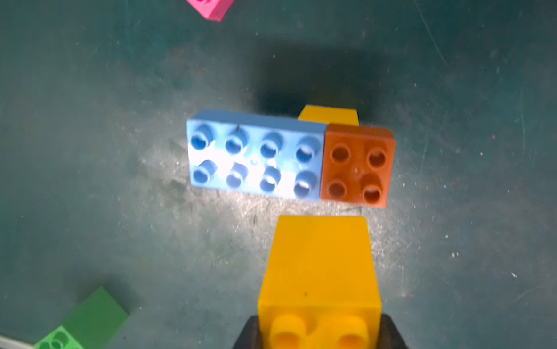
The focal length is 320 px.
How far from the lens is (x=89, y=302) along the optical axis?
0.863 feet

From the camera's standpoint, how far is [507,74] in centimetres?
16.9

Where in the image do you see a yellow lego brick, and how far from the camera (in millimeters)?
(319, 293), 84 millimeters

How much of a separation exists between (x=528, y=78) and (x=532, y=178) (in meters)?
0.059

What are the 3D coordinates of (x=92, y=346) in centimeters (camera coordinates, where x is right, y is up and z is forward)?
(-13.0, -11.3, 24.7)

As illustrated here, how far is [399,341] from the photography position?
81 mm

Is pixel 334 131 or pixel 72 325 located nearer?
pixel 334 131

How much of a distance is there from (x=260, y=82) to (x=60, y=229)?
7.52 inches

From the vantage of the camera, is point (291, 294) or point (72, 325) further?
point (72, 325)

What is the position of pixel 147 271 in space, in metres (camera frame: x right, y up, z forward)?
(-0.099, -0.069, 0.261)

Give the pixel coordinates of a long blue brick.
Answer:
(254, 153)

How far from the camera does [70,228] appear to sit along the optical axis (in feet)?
0.853

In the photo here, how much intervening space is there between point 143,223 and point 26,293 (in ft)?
0.426

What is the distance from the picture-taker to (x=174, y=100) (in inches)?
8.33

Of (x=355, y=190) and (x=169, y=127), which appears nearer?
(x=355, y=190)

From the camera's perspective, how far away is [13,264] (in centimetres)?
28.2

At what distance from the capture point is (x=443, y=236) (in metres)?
0.208

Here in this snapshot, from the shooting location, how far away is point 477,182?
7.58 inches

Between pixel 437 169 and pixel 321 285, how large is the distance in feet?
0.474

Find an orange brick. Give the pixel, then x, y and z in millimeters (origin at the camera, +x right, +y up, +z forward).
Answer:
(358, 169), at (38, 2, 143)
